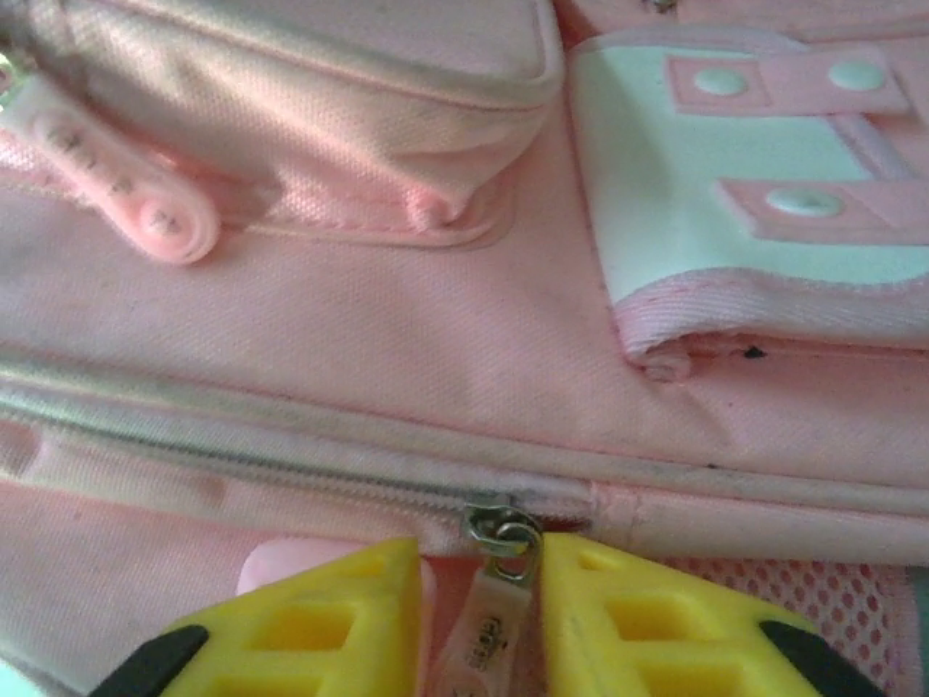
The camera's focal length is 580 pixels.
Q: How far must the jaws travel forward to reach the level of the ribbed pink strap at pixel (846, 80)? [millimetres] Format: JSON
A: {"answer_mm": 78}
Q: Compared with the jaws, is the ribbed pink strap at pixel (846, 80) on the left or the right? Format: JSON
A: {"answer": "right"}
